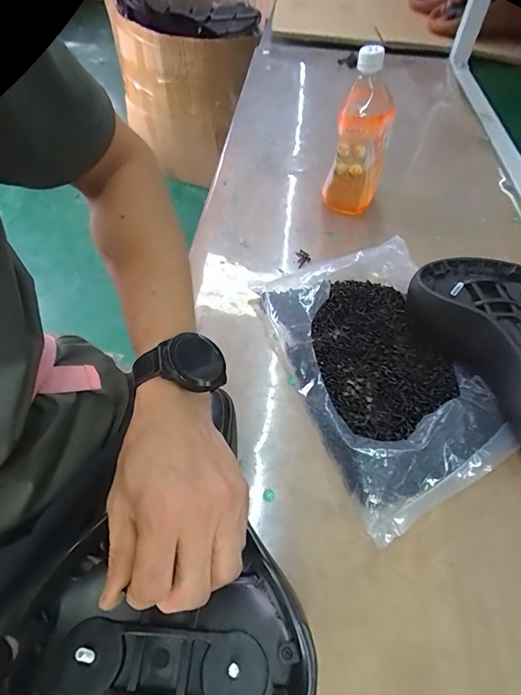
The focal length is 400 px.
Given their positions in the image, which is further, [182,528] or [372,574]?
[372,574]

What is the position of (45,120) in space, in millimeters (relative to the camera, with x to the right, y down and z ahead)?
(-152, -161, 280)

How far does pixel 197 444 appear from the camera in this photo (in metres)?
0.266

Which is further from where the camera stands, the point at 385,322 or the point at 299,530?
the point at 385,322

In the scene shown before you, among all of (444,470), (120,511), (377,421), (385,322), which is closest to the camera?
(120,511)

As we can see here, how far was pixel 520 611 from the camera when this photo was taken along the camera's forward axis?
0.312m

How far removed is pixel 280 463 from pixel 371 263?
0.275 metres

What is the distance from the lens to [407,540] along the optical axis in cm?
33.6

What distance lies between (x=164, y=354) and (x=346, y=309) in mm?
267

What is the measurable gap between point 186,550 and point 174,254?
22.3 centimetres

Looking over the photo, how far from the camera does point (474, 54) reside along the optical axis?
80.6 centimetres

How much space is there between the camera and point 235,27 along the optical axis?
1298mm

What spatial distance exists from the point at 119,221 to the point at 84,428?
24.0 centimetres

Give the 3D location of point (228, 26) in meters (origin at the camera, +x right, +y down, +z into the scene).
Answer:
(-0.105, -1.044, 1.291)

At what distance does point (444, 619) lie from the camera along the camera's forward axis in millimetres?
305

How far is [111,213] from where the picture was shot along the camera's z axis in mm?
332

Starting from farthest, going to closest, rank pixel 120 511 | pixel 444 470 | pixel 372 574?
pixel 444 470 → pixel 372 574 → pixel 120 511

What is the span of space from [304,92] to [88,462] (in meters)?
1.046

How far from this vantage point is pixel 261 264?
1.783 feet

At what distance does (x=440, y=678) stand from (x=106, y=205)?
44.1cm

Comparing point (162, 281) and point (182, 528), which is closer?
point (182, 528)

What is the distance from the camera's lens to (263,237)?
1.889 feet

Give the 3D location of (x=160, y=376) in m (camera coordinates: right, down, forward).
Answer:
(-0.071, 0.020, 0.279)
